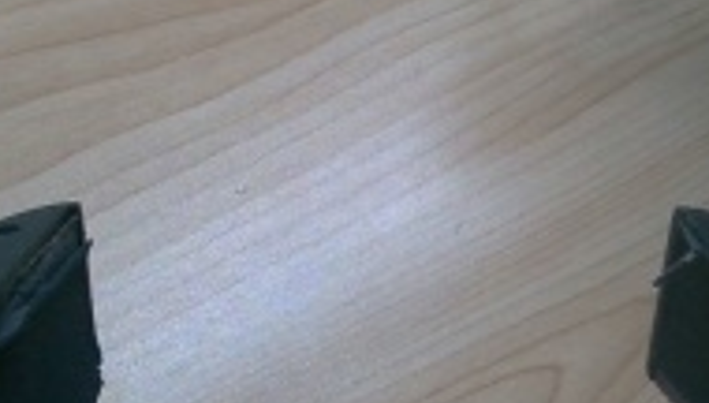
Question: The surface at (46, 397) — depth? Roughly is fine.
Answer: 4 inches

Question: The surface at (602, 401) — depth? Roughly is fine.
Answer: 7 inches

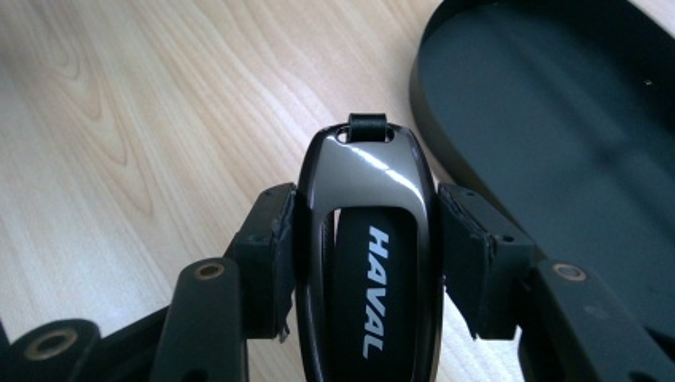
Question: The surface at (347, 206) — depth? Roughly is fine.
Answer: 3 inches

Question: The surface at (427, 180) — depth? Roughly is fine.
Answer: 4 inches

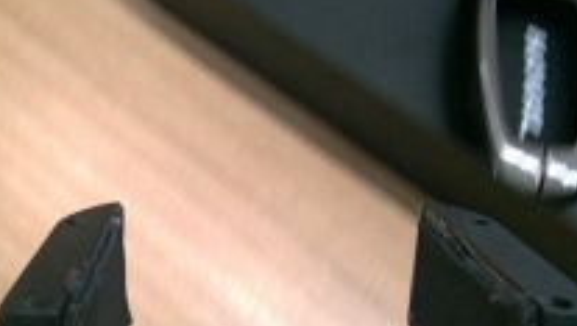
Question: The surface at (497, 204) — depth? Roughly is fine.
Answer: 6 inches

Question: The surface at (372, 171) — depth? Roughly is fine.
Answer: 7 inches

